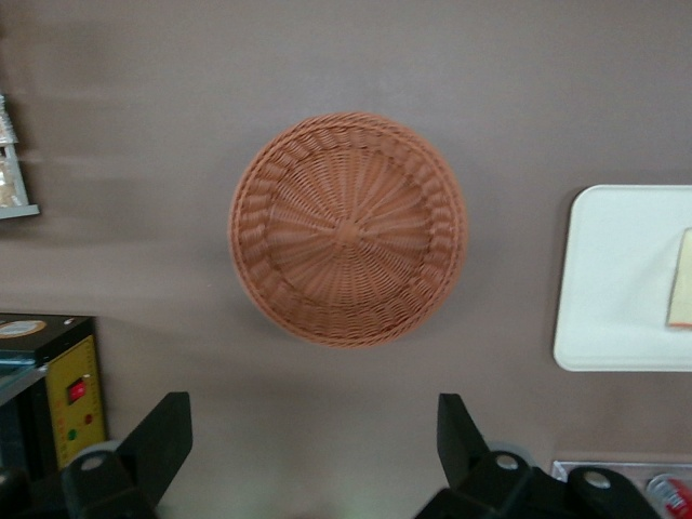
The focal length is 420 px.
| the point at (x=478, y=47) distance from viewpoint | 52 centimetres |
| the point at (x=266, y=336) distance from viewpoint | 61 centimetres |
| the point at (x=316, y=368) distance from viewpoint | 62 centimetres |
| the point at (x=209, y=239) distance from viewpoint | 58 centimetres |
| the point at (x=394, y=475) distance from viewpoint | 66 centimetres |
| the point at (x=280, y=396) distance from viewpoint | 63 centimetres |
